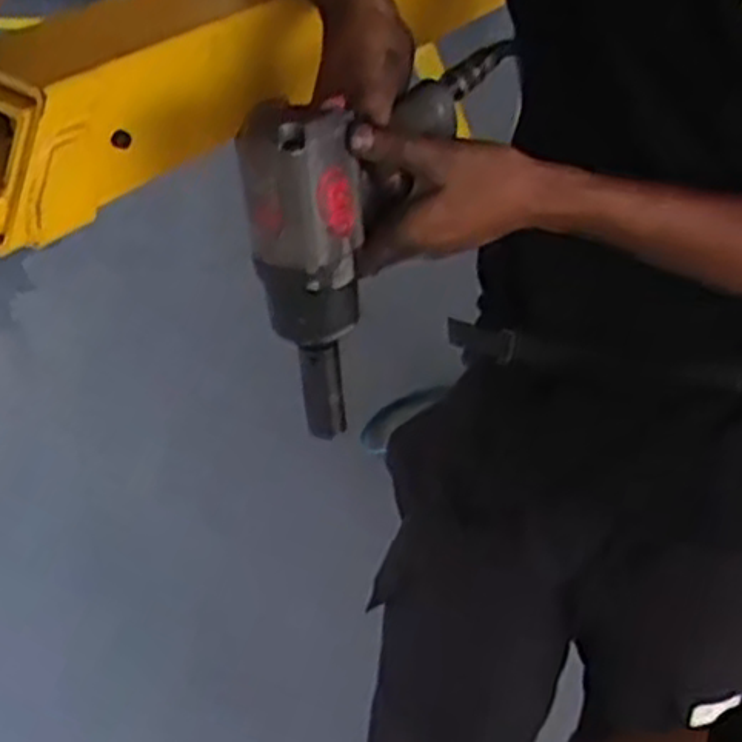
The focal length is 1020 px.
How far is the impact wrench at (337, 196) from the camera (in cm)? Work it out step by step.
Opposite edges: (496, 43), (317, 438)
Physical size parallel to the image plane ≈ 31.4 cm
Apparent size = √((496 - 317)² + (438 - 43)²) = 434 px
Depth = focal length × physical size / apparent size = 1020 × 31.4 / 434 = 73.8 cm
